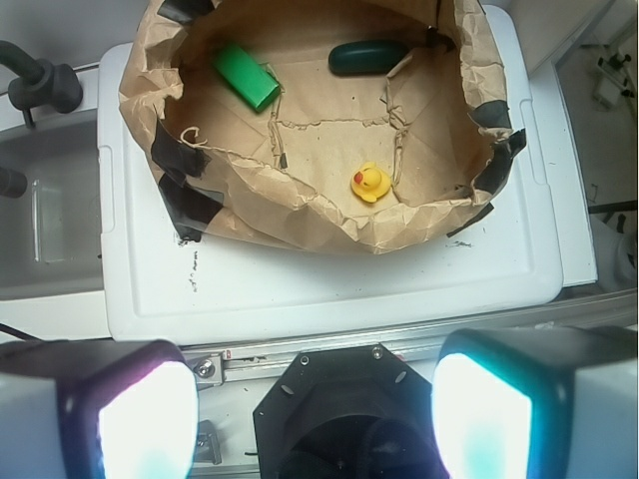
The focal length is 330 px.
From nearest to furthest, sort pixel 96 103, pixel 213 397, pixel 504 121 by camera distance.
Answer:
pixel 504 121 → pixel 213 397 → pixel 96 103

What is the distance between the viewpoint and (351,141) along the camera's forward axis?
30.3cm

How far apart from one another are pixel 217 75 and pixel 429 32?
201 mm

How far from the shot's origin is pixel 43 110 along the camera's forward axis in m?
0.326

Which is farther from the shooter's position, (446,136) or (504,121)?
(446,136)

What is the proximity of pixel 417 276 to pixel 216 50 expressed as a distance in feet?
0.901

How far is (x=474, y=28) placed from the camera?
19.3 cm

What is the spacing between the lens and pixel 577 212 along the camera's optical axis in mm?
292

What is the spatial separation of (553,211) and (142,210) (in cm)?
38.1

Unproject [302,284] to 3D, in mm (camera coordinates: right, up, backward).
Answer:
(-2, -36, -291)

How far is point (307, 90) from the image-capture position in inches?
12.10

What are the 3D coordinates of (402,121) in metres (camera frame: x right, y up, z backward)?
(0.090, 0.113, -0.298)

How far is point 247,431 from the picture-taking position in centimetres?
28.1

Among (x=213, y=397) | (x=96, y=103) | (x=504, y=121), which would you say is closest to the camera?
(x=504, y=121)

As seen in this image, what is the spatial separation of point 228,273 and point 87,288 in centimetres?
14.4

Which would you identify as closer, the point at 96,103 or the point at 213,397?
the point at 213,397

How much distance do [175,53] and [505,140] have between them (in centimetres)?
21.9

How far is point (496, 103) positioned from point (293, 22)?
0.638ft

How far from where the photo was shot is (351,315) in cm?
28.7

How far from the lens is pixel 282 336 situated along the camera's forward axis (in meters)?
0.287

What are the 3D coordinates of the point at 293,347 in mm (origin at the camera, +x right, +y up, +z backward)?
(-10, -90, -286)

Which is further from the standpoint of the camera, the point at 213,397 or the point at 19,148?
the point at 19,148

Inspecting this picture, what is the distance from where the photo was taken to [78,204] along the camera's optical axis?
318 millimetres
